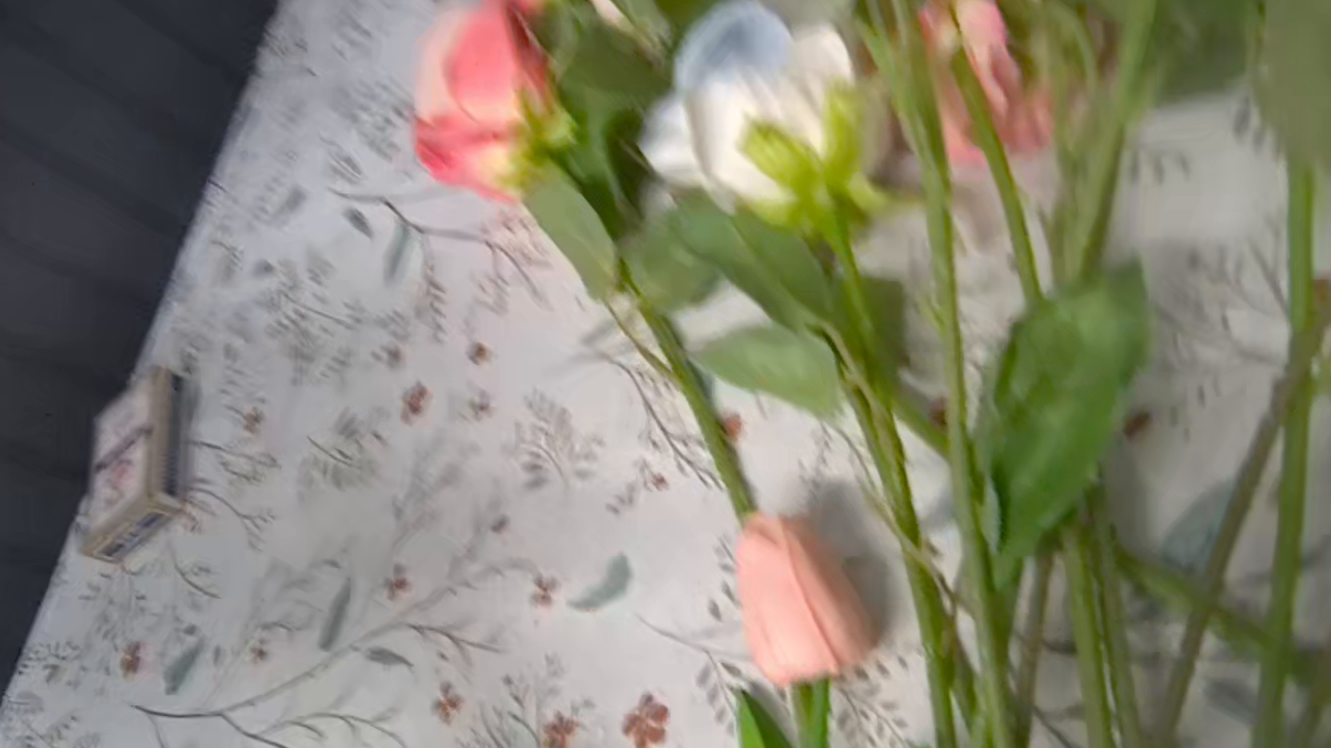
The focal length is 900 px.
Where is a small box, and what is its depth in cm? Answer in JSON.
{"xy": [139, 448], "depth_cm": 47.9}
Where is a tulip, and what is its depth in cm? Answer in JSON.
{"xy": [806, 620], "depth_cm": 22.9}
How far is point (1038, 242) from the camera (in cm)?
26.1
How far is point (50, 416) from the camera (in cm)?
57.2
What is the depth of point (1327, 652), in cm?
19.5
